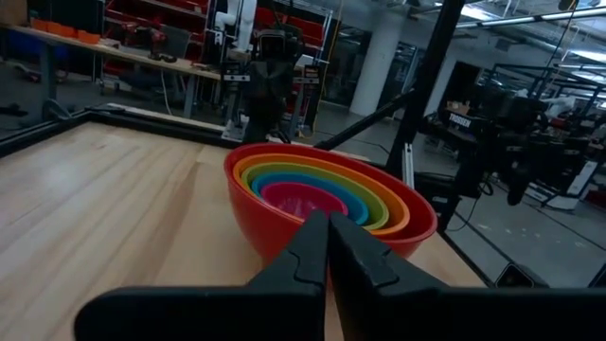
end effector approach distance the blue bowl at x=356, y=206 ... 276 mm
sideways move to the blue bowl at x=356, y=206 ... right: 58 mm
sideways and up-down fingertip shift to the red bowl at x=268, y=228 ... left: 45 mm, then down: 91 mm
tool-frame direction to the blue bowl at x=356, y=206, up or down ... down
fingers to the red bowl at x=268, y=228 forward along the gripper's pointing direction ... 155 mm
